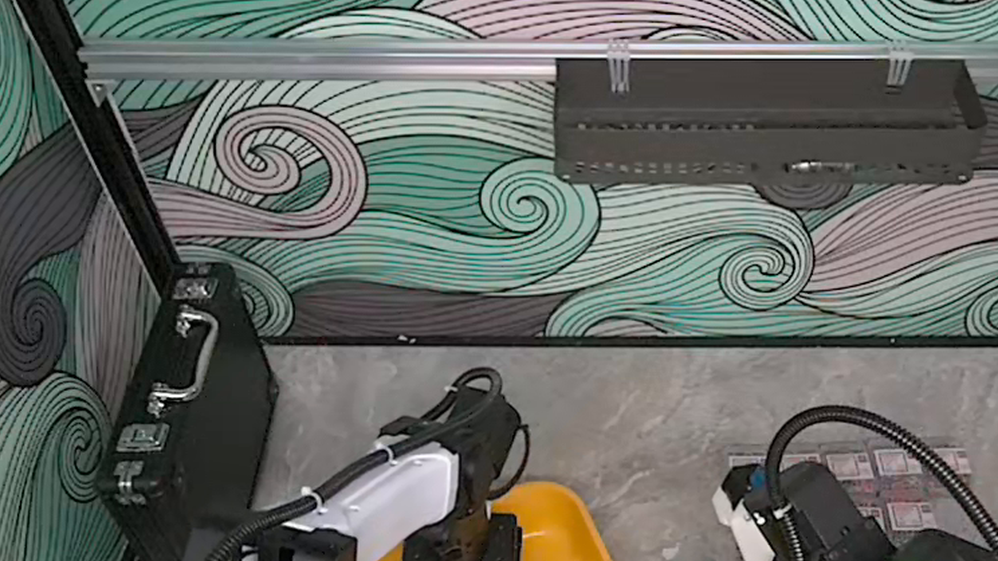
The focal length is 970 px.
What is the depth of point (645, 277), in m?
1.208
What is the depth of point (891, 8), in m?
0.950
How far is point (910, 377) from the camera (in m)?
1.208
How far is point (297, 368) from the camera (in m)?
1.211
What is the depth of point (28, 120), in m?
0.929
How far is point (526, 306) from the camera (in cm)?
123.2
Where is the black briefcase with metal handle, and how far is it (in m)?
(180, 478), 0.868 m
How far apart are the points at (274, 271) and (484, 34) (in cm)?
41.8
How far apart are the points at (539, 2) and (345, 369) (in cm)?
50.3
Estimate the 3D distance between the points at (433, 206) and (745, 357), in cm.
42.2
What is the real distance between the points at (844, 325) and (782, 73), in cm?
39.3
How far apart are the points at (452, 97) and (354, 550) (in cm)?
63.2
